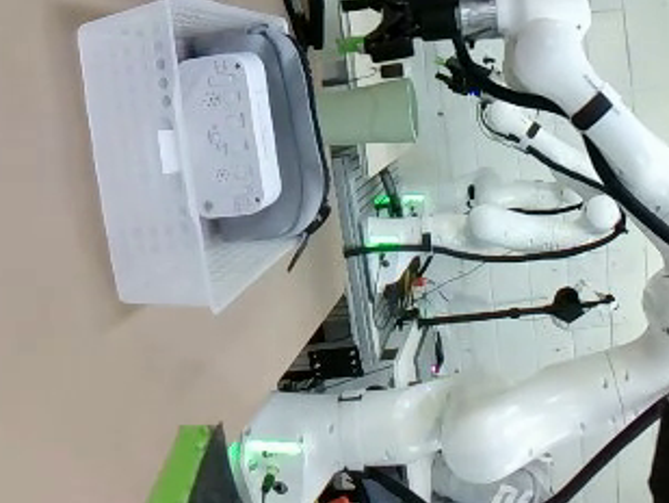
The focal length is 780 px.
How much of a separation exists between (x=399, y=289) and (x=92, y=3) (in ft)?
7.626

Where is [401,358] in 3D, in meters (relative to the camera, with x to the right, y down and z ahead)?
(0.228, 0.370, 2.664)

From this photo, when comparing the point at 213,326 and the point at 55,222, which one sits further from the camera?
the point at 213,326

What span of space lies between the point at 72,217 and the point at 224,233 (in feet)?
0.751

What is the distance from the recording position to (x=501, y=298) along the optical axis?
3889 mm

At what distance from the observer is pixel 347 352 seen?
8.408ft

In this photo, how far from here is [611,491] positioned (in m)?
4.025

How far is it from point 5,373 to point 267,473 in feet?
2.494

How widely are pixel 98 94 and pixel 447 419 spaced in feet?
2.390

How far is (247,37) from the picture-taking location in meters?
0.678

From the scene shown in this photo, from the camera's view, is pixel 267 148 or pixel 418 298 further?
pixel 418 298

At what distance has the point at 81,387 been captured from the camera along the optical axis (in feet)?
1.606

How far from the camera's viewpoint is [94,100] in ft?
1.699

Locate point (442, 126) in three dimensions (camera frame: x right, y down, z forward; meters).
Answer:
(0.555, -0.643, 3.963)

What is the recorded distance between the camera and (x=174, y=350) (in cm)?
63.1

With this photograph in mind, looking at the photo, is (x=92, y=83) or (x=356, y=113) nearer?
(x=92, y=83)

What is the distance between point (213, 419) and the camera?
0.691 meters
